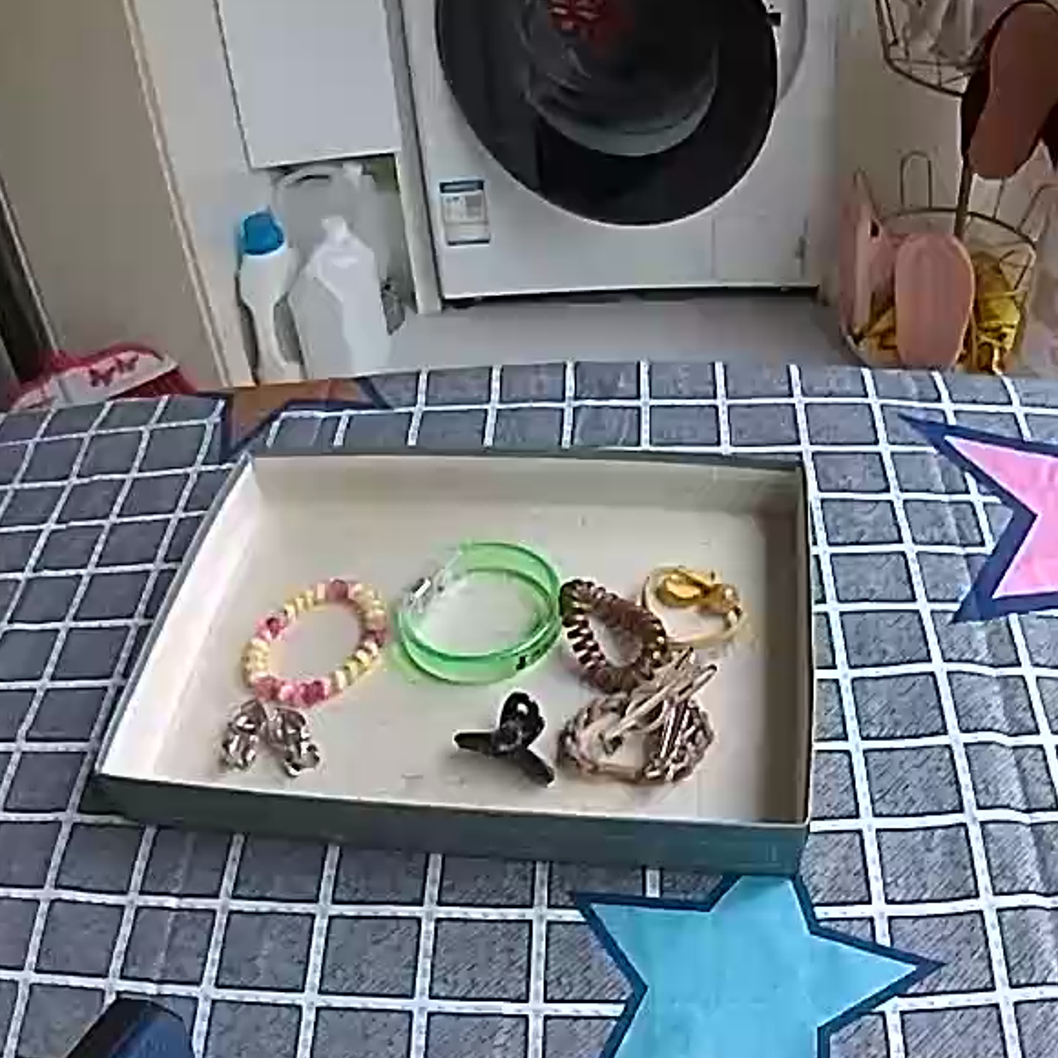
(1) Width across the shallow white tray, please.
a: 20.1 centimeters b: 46.1 centimeters c: 30.4 centimeters
Solution: c: 30.4 centimeters
(2) How far away from the viewer does the small black clip located at [515, 741] sit?
a: 45.3 centimeters b: 28.7 centimeters c: 71.4 centimeters d: 112.6 centimeters
Solution: a: 45.3 centimeters
(3) Give me the range from the camera to the shallow white tray.
a: 56.5 centimeters b: 100.5 centimeters
Solution: a: 56.5 centimeters
(4) Work out how far the blue star located at [739, 980] is from the shallow white tray located at [292, 520].
a: 33.8 centimeters b: 16.4 centimeters c: 23.5 centimeters d: 48.6 centimeters
Solution: a: 33.8 centimeters
